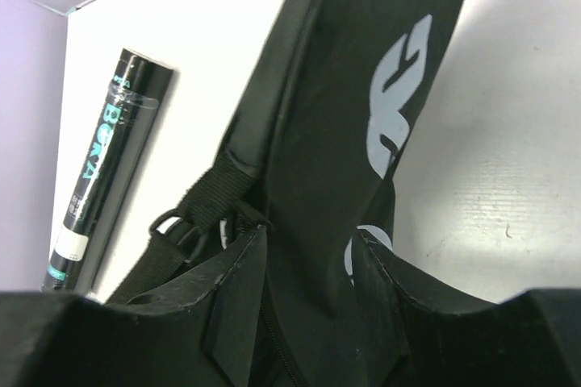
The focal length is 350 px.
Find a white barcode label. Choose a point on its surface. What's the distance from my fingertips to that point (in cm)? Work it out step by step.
Where the fingertips would meet: pixel (307, 235), depth ≈ 14.9 cm
White barcode label: pixel (71, 242), depth ≈ 50.8 cm
Forward = object depth − fingertip depth = 50.8 − 14.9 = 35.9 cm
Right of the fingertips ≈ -35.4 cm
Down from the fingertips ≈ 5.4 cm
Total distance = √(forward² + right² + down²) = √(35.9² + (-35.4)² + 5.4²) = 50.7 cm
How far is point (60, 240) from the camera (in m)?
0.514
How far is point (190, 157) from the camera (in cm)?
46.9
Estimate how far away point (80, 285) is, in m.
0.538
